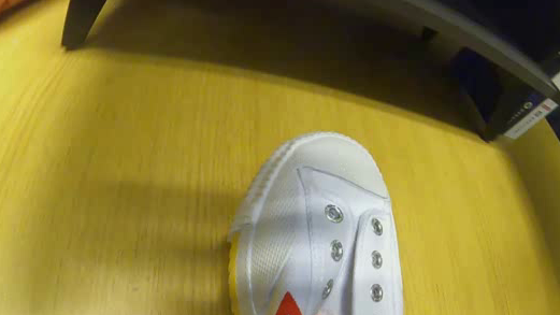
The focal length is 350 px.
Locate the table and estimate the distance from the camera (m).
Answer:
(12, 228), 0.137 m

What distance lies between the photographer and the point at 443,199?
0.25 meters

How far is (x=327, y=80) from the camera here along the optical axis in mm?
308

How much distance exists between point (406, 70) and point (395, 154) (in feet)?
0.60

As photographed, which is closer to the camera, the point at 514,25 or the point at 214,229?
the point at 214,229

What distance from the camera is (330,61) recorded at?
334 millimetres

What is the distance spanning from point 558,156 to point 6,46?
0.78 m

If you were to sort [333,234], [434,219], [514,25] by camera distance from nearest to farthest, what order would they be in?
1. [333,234]
2. [434,219]
3. [514,25]

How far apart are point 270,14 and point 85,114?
0.26 meters

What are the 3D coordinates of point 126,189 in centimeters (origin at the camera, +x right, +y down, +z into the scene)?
(-8.5, 1.8, 17.6)

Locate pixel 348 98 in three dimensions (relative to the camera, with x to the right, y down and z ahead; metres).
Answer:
(0.061, -0.061, 0.299)

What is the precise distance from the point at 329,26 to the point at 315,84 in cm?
15.9

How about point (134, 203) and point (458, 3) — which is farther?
point (458, 3)

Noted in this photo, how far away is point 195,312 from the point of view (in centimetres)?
14.4

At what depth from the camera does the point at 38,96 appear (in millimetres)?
197

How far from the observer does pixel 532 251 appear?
0.25 m

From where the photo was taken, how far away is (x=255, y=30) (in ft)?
1.09

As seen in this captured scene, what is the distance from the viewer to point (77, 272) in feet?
0.45
